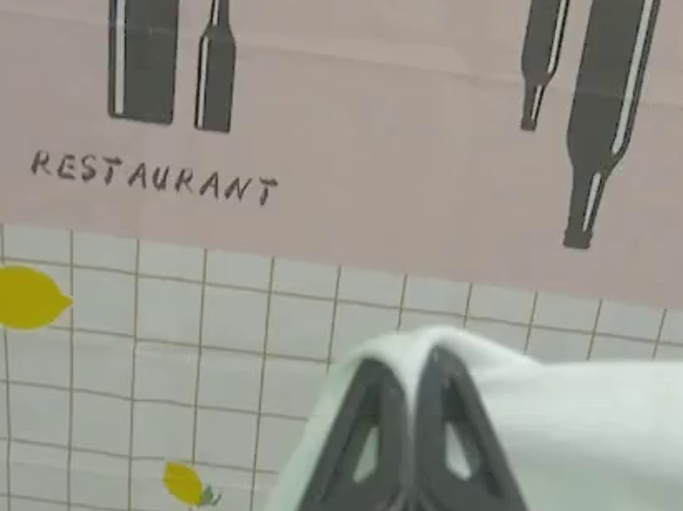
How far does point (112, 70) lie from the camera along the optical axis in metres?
0.568

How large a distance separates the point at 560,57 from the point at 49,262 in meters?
0.392

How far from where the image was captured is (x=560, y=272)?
1.936 ft

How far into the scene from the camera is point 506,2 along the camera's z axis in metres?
0.549

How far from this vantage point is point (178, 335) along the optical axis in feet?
2.009

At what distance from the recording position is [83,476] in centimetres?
64.3

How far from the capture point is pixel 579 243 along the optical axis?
584mm

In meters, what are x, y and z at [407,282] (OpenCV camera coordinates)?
(0.049, 0.019, 0.597)

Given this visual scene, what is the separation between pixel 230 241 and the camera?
594 millimetres

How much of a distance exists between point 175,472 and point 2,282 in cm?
19.4

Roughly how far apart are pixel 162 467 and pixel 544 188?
365mm

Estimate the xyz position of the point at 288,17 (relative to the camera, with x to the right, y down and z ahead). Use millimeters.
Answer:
(-35, -160, 557)

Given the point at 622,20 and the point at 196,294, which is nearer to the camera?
the point at 622,20

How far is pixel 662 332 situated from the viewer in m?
0.598

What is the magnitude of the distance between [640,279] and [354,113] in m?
0.242

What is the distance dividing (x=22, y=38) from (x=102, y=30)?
0.055 metres

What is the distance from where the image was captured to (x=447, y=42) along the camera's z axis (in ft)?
1.826

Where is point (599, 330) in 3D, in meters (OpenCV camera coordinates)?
(0.194, 0.056, 0.599)

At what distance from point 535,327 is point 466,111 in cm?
16.8
